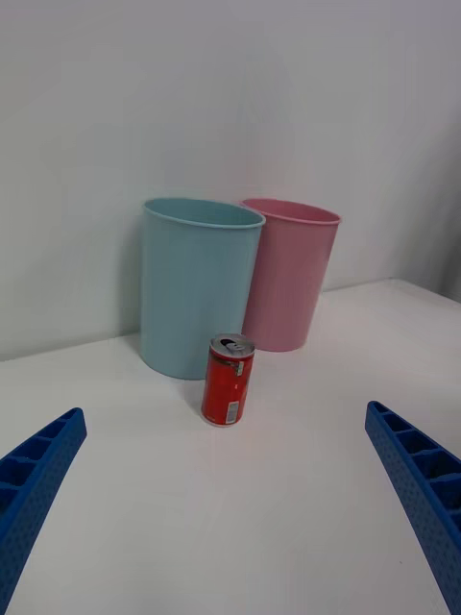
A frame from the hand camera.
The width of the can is 0.05 metres.
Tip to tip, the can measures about 0.11 metres.
